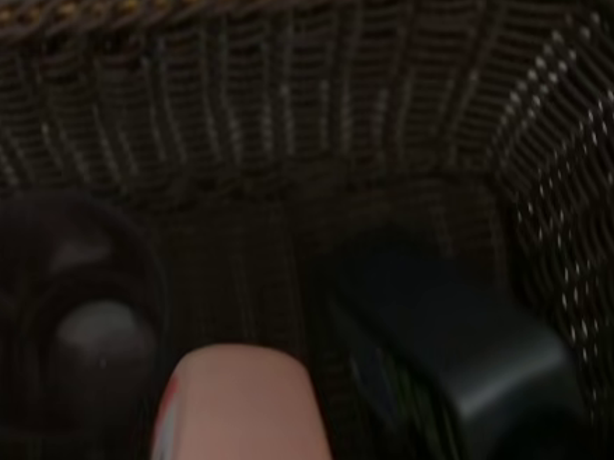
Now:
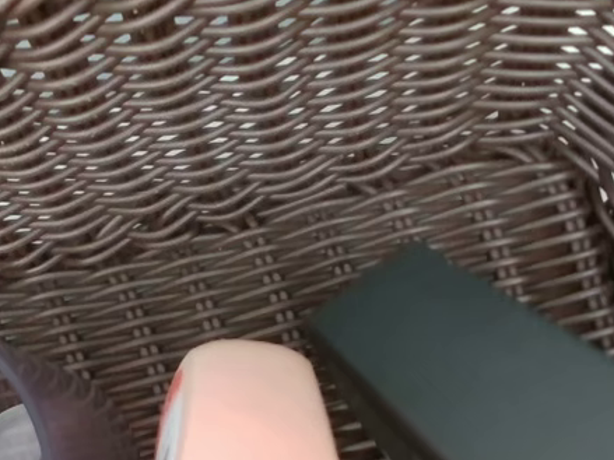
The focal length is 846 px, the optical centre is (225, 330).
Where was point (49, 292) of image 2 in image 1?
[129, 224]
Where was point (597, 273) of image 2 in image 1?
[507, 270]
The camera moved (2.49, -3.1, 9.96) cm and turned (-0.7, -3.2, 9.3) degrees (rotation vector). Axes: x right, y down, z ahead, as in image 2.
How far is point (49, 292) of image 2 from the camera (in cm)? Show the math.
Same point in image 1: (129, 224)
Lens distortion: small
Corrected for the turn = (129, 224) rotated by (0.7, 3.2, -9.3) degrees = (160, 227)
Parallax in x = 160 - 49 = 111 px
Pixels from centre = 160 - 225 = -65 px
Depth = (focal length · move right - pixels from centre · move ahead) / parallax = (846 · 2.49 - (-65) · 9.96) / 111 = (2106.54 - (-647.4)) / 111 = 2753.94 / 111 = 24.8 cm
